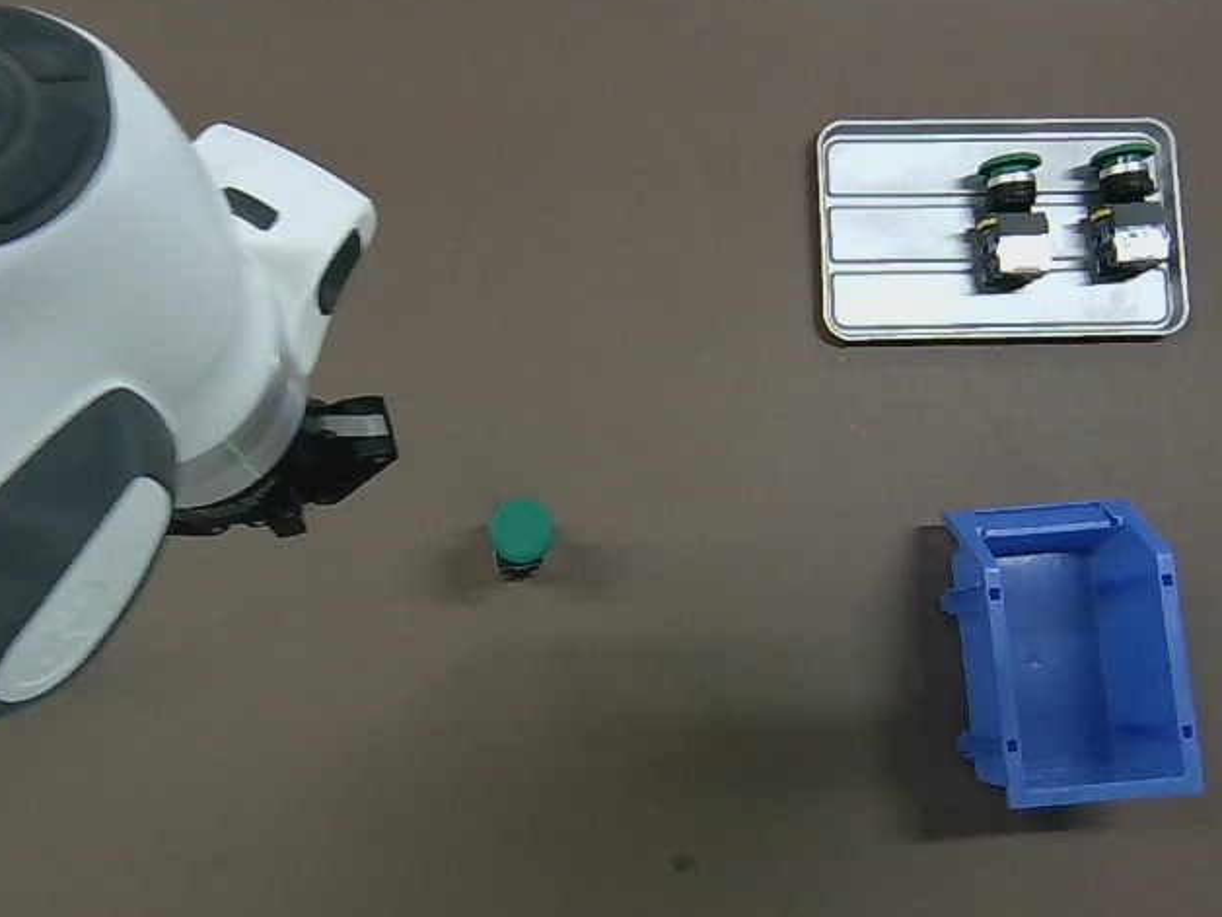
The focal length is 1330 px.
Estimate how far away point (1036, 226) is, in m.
0.854
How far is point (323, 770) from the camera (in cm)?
84.3
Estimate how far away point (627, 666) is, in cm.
84.5
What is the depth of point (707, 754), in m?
0.847
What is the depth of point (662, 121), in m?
0.881
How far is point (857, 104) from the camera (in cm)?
88.6
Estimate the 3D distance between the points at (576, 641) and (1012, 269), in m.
0.365
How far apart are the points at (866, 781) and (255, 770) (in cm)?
38.7
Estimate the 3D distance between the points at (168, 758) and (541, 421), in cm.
32.2
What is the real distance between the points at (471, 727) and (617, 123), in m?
0.408
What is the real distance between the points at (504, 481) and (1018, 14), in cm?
46.5
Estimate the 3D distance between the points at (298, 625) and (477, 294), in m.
0.246
